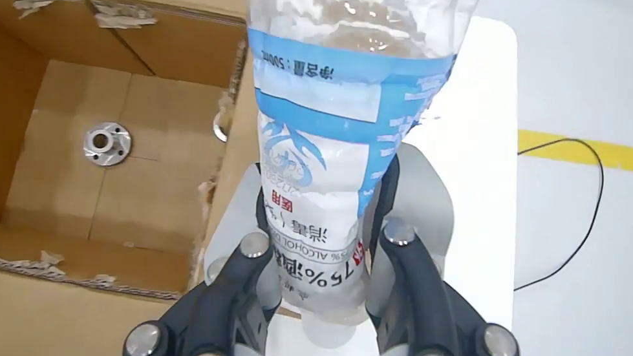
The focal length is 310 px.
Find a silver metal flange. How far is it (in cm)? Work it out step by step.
Position in the image: (107, 144)
Edge pixels: (83, 144), (130, 144)
Size in the image = 130 − 83 = 47 px
Real size ≈ 5.5 cm
Distance = focal length × real size ÷ size in the image = 310 × 5.5 ÷ 47 = 36.3 cm
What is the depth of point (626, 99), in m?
1.253
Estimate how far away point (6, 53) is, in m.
0.334
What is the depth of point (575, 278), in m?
1.059
